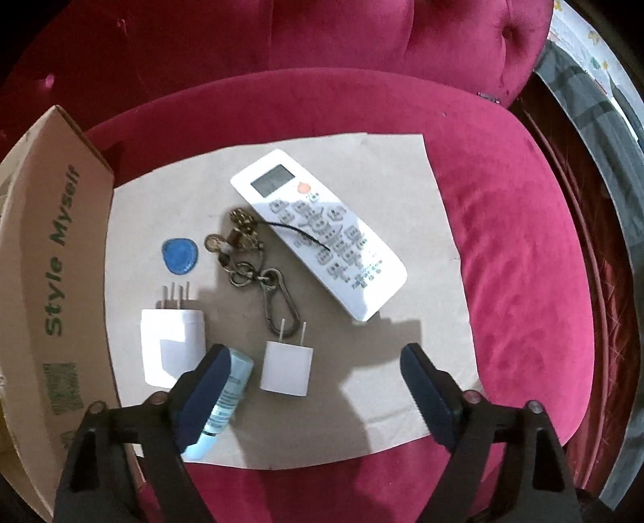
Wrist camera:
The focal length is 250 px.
**Question:** Find the depth of the crimson velvet tufted seat at [503, 241]. Measure in millimetres. Just the number.
**Answer:** 191

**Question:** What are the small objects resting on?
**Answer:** They are on a beige sheet laid over a pinkish-red cushioned seat.

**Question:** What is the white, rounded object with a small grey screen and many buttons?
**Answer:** a remote control

**Question:** how far the crimson velvet tufted seat at [503, 241] from the spot at [265, 330]
Measure in millimetres. Just the number.
**Answer:** 229

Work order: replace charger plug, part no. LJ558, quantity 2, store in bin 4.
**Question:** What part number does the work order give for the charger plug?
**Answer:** LJ558

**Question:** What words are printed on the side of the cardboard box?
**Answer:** Style Myself

